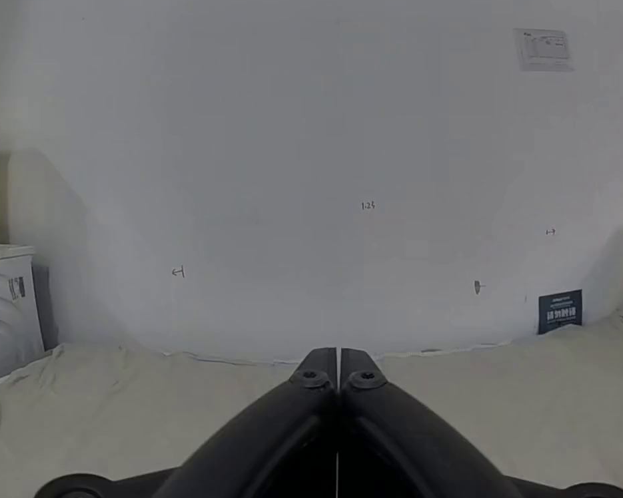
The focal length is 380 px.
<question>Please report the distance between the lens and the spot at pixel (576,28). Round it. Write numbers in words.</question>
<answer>Ninety-nine centimetres.</answer>
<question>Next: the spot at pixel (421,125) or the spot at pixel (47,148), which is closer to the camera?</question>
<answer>The spot at pixel (421,125).</answer>
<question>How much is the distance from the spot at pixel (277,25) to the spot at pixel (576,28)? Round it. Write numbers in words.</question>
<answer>One hundred eleven centimetres.</answer>
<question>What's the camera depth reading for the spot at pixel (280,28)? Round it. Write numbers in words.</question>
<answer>One hundred twelve centimetres.</answer>
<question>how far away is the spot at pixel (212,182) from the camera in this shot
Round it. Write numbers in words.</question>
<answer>One hundred twenty centimetres.</answer>
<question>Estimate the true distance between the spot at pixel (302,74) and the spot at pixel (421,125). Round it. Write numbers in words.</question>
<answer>Forty-two centimetres.</answer>
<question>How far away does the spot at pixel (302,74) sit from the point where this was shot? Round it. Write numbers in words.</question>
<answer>One hundred thirteen centimetres.</answer>
